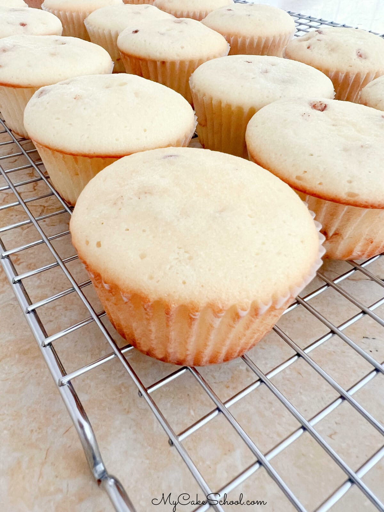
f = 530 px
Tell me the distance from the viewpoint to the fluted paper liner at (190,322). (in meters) 0.15 meters
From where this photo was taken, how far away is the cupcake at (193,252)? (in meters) 0.15 meters
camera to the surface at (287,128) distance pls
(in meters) 0.20 meters
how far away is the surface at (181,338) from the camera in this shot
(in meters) 0.16 meters
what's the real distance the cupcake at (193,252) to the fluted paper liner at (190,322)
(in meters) 0.02 meters
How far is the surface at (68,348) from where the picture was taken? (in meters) 0.19 meters
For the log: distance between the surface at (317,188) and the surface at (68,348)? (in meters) 0.10 meters
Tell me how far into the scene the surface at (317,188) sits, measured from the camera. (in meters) 0.18 meters
